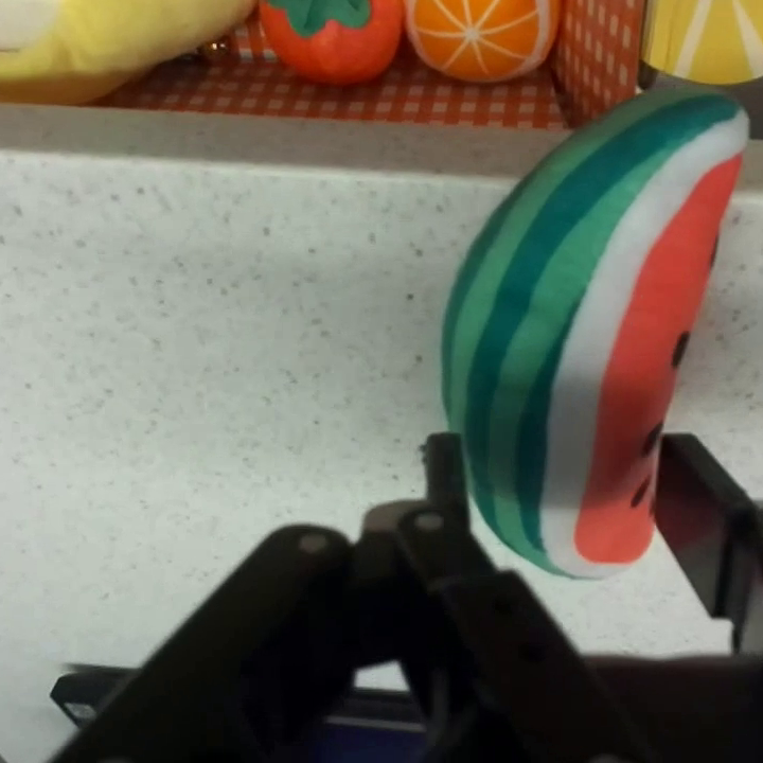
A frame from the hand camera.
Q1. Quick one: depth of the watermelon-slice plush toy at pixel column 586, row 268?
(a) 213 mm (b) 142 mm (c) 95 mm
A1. (b) 142 mm

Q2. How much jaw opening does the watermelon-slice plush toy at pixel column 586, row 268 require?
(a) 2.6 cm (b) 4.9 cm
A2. (b) 4.9 cm

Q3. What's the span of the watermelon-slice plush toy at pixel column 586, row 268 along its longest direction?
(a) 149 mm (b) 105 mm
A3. (b) 105 mm

